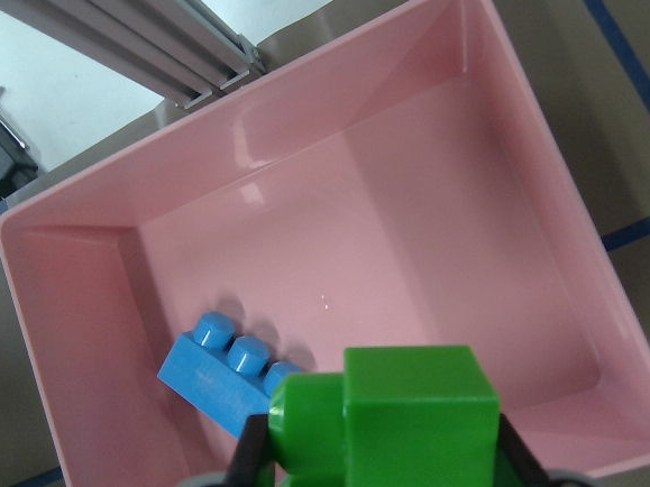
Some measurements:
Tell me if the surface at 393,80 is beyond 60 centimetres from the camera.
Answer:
no
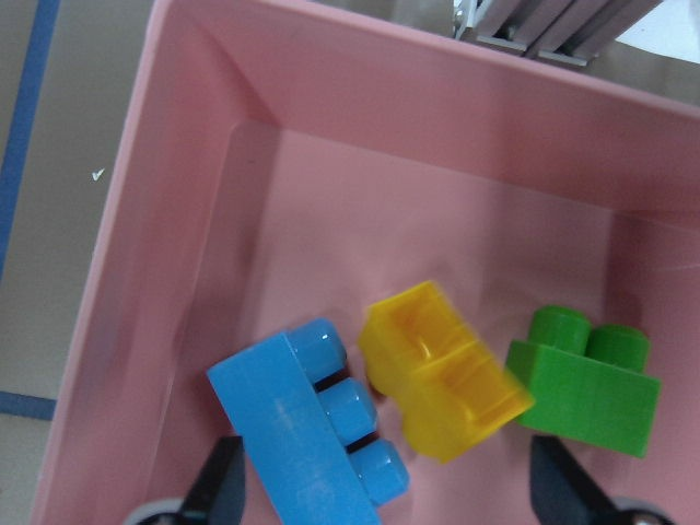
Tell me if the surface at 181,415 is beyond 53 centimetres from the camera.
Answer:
no
